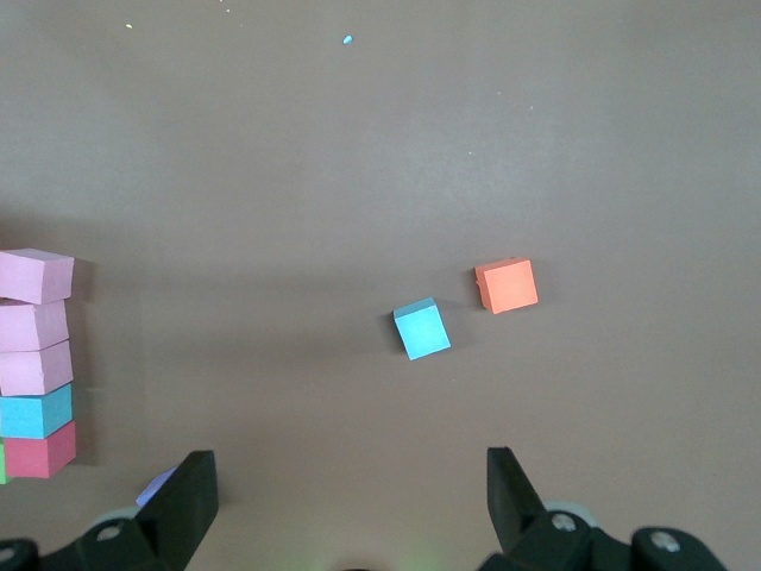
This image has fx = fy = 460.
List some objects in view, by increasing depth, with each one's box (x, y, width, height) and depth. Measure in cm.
1. pink cube: [0, 249, 74, 56], 59.2 cm
2. orange cube: [474, 258, 65, 56], 60.3 cm
3. pink cube: [0, 300, 69, 52], 60.4 cm
4. blue cube: [394, 297, 57, 63], 61.2 cm
5. pink cube: [0, 341, 74, 55], 61.7 cm
6. blue cube: [0, 383, 73, 56], 62.5 cm
7. pink cube: [4, 421, 72, 57], 63.7 cm

